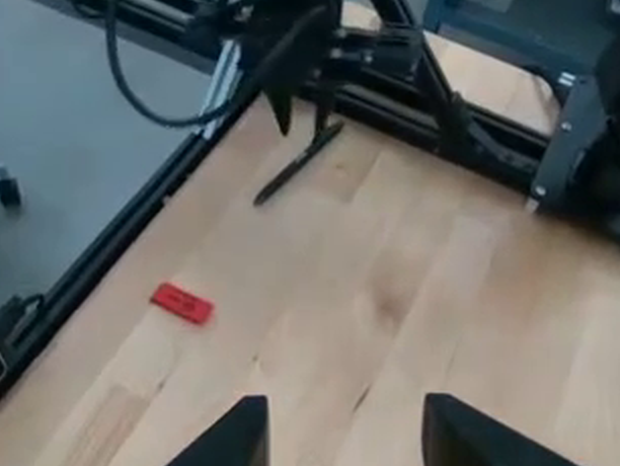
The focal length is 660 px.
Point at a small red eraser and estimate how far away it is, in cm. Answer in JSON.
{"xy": [189, 306], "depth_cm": 53.7}
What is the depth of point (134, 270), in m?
0.557
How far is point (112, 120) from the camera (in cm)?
178.4
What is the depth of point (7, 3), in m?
2.022
